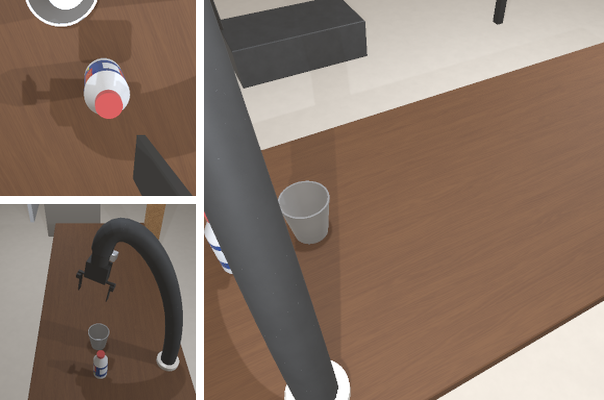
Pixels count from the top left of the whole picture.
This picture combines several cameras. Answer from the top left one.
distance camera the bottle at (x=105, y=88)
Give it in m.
0.371 m.
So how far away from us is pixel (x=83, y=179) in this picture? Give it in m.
0.542 m from the camera.
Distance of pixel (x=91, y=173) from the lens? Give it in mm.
538 mm.
